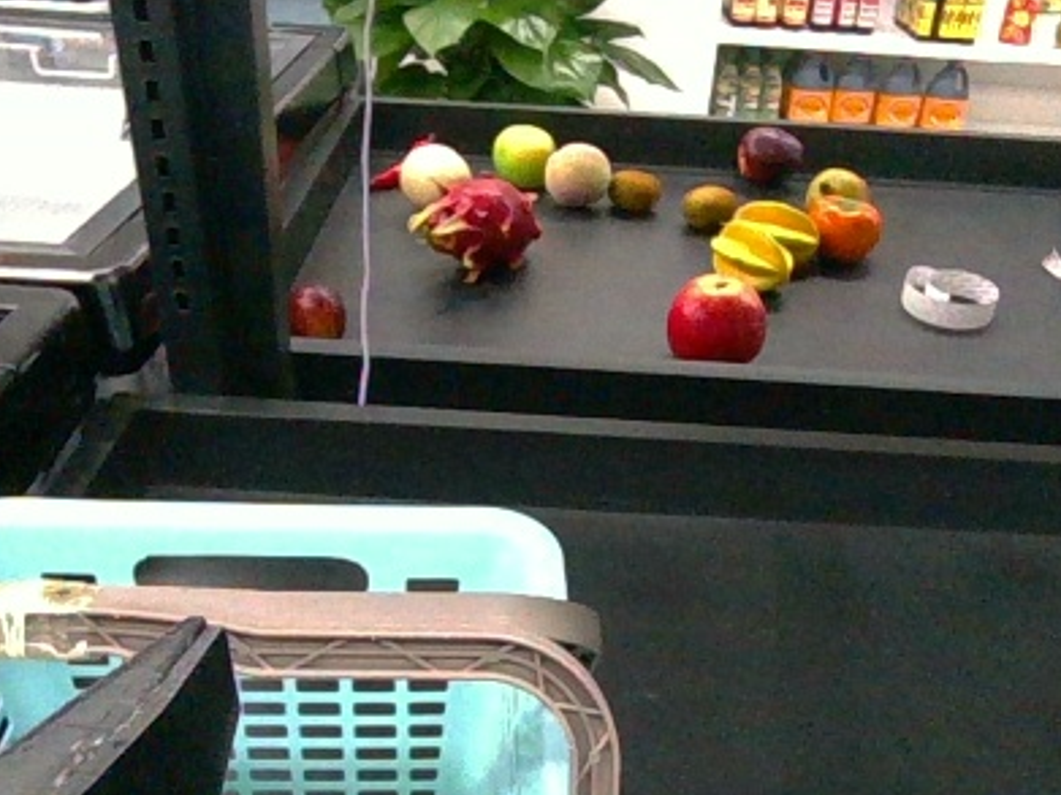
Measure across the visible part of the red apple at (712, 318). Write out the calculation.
True size ≈ 9.3 cm
Opposite edges: (668, 318), (766, 318)
Apparent size = 766 - 668 = 98 px
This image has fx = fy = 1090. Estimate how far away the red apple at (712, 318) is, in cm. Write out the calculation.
Depth = focal length × true size / apparent size = 1090 × 9.3 / 98 = 103.4 cm
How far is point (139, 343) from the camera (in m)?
0.832
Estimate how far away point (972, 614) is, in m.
0.778
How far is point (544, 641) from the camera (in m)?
0.283
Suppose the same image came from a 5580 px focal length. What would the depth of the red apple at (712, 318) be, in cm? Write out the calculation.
Depth = focal length × true size / apparent size = 5580 × 9.3 / 98 = 529.5 cm
